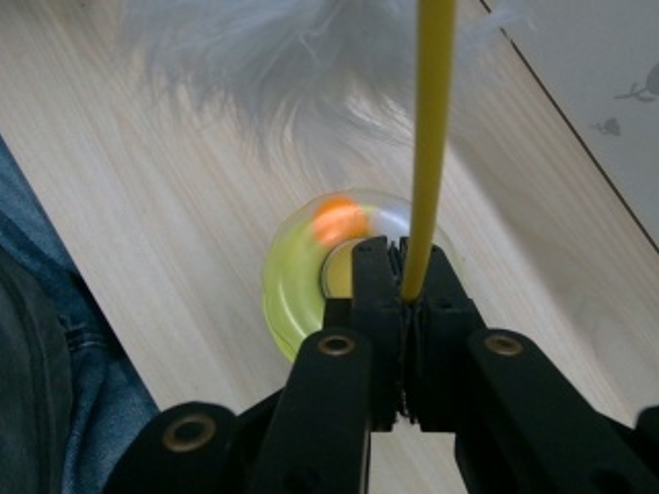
Point (206, 280) has a depth from the camera of 276 mm.
Point (5, 431) is at a depth of 255 mm.
The range from the camera to point (392, 445) is 262 mm.
Relative to the camera, point (468, 206) sits at a depth of 283 mm.
In camera coordinates, point (629, 414) has a depth of 265 mm.
